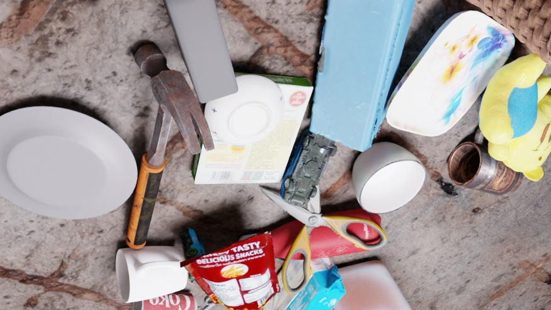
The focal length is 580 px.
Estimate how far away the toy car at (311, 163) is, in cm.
84.8
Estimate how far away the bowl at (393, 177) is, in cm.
91.5
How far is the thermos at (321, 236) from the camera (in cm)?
96.4
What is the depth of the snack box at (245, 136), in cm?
78.0
